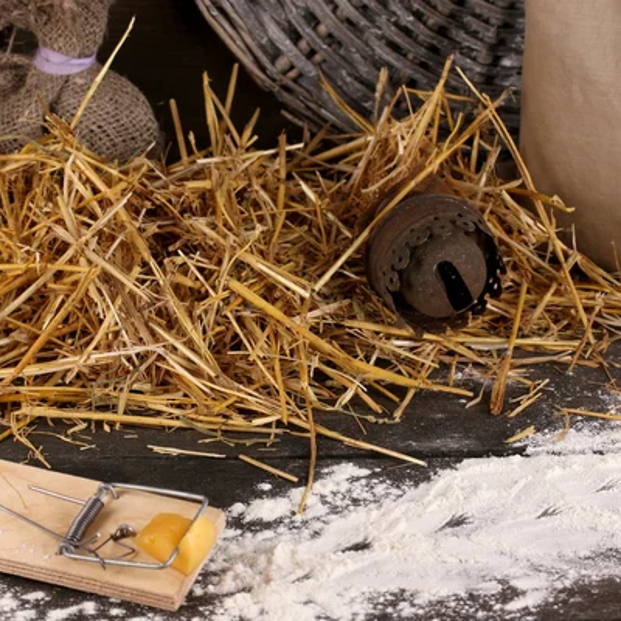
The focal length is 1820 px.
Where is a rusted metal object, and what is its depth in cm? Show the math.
Position in the image: (433, 260)
Edge pixels: (416, 190), (451, 326)
Apparent size = sqrt((451 - 416)^2 + (326 - 190)^2) = 140 px
True size: about 5.8 cm
Depth = focal length * true size / apparent size = 1820 * 5.8 / 140 = 75.4 cm
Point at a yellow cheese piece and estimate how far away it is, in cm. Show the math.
Position in the image: (173, 534)
Edge pixels: (138, 536), (215, 544)
Apparent size = sqrt((215 - 138)^2 + (544 - 536)^2) = 77 px
True size: about 2.7 cm
Depth = focal length * true size / apparent size = 1820 * 2.7 / 77 = 63.8 cm
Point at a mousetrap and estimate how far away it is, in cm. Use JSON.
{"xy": [76, 531], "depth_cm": 64.3}
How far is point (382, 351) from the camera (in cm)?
77.9
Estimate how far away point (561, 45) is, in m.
0.794
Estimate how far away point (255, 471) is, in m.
0.703
